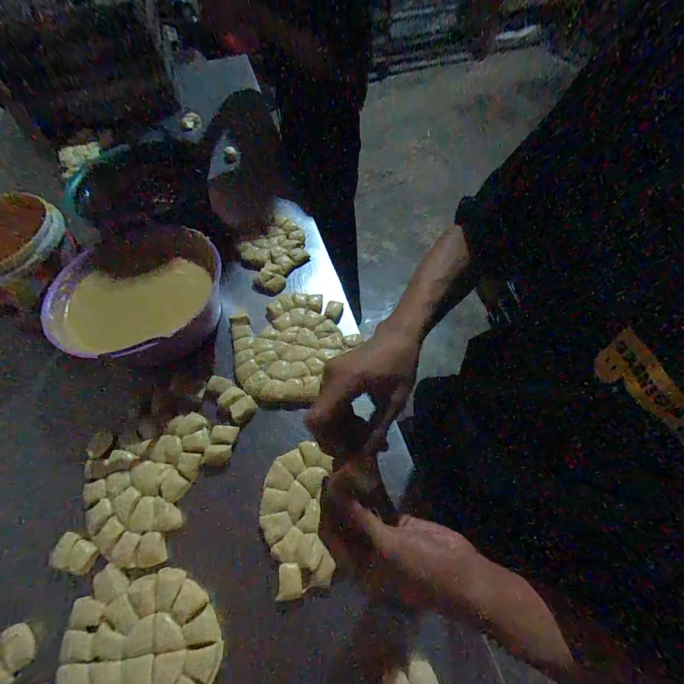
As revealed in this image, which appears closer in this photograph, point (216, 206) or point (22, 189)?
point (22, 189)

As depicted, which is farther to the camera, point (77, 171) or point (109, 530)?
point (77, 171)

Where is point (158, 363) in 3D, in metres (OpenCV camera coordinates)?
(-0.308, 0.036, 0.562)

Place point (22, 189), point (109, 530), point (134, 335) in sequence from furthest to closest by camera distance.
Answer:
point (134, 335), point (22, 189), point (109, 530)

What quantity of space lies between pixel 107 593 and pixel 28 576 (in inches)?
4.31

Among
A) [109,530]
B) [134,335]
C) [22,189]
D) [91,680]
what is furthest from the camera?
[134,335]

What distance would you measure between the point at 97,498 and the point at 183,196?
1.772 feet

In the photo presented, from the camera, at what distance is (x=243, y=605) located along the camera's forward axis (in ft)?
1.376

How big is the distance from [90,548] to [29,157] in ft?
1.869

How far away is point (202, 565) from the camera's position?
43.9cm

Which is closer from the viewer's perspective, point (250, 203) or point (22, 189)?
point (22, 189)

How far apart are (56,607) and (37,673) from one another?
6.0cm

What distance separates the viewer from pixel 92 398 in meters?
0.514

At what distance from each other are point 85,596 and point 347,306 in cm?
56.3

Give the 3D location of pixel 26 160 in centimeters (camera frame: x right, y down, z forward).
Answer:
(-47.5, -27.2, 50.4)

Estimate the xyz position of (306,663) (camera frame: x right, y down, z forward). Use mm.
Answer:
(-42, 377, 393)

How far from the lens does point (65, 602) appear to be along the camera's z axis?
1.383 ft

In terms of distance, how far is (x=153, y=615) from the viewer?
1.348 ft

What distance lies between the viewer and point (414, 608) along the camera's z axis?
0.425m

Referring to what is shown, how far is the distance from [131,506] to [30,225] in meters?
0.491

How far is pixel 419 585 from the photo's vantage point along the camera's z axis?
0.436m

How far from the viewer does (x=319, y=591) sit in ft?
1.420

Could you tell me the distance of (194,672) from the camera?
384 millimetres
